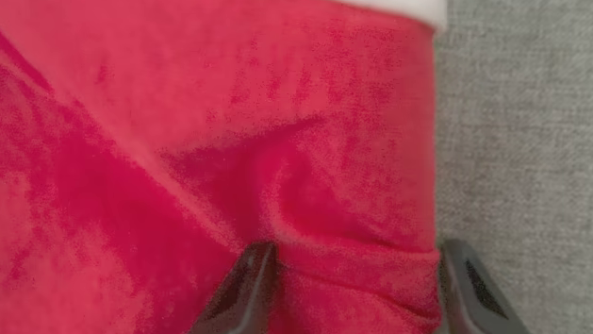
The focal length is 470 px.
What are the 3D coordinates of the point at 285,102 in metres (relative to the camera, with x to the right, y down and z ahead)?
(-0.002, -0.015, 0.111)

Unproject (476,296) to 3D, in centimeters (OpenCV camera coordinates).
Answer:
(3.3, 2.4, 8.0)

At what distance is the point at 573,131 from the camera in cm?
8.5

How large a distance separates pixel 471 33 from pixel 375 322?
0.065 m

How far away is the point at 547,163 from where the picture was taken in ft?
0.281

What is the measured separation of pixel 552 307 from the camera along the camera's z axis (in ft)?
0.259

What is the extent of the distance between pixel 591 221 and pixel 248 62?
0.082 metres

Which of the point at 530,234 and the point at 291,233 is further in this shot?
the point at 291,233

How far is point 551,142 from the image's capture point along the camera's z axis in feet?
0.283

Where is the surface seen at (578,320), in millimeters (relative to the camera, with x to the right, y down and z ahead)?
(53, 28, 77)

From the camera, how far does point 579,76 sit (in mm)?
87

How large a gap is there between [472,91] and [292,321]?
6.3cm

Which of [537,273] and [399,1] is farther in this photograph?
[399,1]

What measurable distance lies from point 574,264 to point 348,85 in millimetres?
61

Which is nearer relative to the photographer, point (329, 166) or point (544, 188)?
point (544, 188)

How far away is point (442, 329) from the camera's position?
9.2cm

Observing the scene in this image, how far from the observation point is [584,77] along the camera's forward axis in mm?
87

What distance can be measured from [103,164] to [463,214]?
0.088 m

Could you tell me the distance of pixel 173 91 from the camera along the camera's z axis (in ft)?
0.388

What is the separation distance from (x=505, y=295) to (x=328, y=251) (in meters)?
0.039

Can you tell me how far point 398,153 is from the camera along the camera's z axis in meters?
0.101
